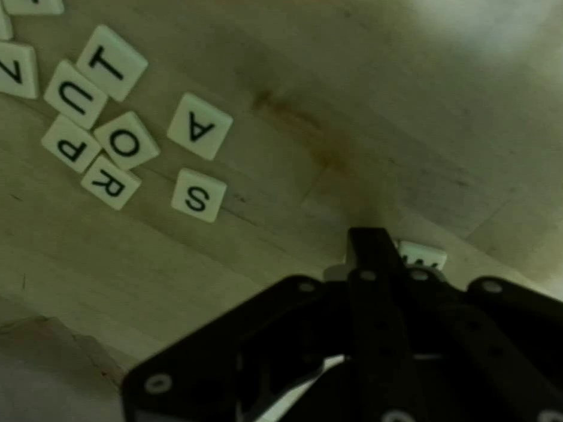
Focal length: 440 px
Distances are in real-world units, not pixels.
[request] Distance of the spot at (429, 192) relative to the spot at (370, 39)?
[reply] That's roughly 0.059 metres.
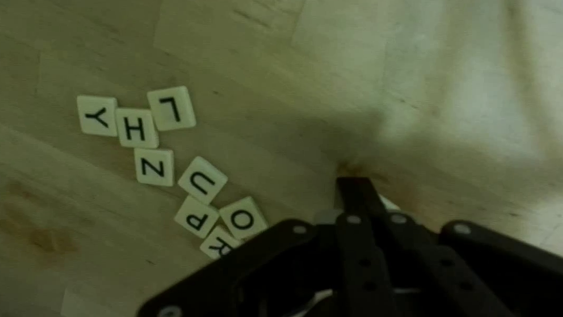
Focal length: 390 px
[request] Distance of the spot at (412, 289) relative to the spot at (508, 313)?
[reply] That's roughly 0.026 metres.
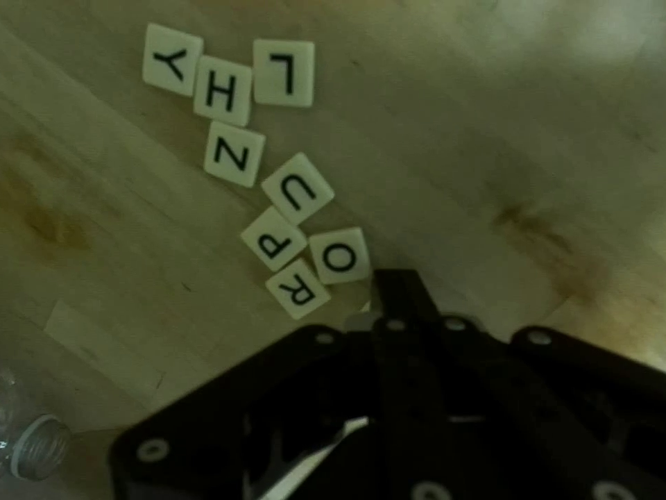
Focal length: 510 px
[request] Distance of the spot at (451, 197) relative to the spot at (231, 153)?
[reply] That's roughly 0.073 metres.
